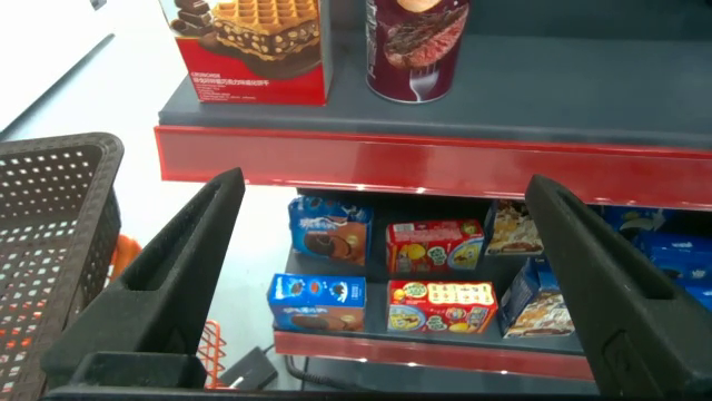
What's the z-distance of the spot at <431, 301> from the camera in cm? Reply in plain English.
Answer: It's about 48.6 cm away.
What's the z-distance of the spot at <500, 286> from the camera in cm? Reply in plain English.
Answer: It's about 58.4 cm away.
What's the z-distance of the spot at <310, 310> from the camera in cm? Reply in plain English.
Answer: It's about 49.8 cm away.
